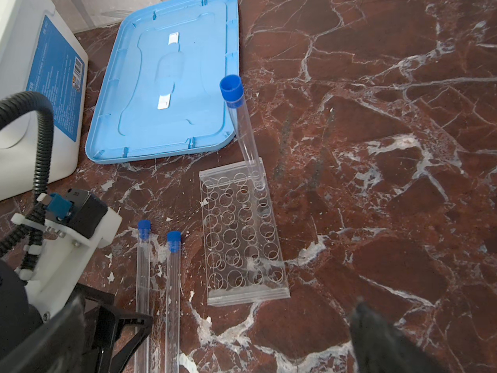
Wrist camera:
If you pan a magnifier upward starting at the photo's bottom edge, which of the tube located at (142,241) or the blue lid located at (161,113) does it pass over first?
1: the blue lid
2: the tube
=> 2
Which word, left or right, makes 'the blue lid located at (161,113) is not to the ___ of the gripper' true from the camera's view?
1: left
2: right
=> 2
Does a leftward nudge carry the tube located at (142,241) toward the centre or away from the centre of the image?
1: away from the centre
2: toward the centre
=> 1
